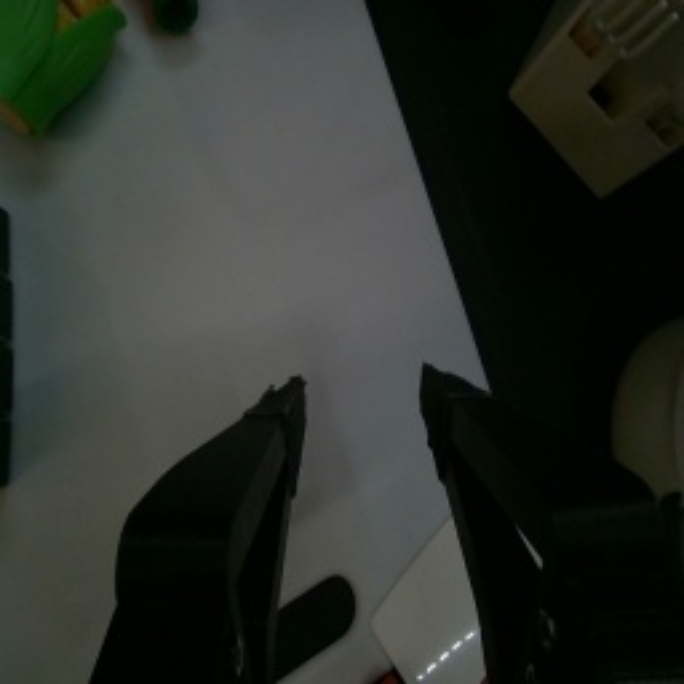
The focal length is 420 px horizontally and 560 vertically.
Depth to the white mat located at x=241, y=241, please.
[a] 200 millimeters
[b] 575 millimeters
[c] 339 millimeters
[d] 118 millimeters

[a]

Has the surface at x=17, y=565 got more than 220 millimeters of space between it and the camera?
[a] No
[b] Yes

[a]

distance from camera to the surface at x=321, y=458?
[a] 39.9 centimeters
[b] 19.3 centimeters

[b]

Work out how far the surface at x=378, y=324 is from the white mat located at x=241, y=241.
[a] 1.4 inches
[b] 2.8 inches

[b]

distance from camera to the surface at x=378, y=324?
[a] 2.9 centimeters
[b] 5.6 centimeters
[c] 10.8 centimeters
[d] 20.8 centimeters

[d]

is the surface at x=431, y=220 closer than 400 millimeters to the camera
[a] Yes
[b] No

[a]

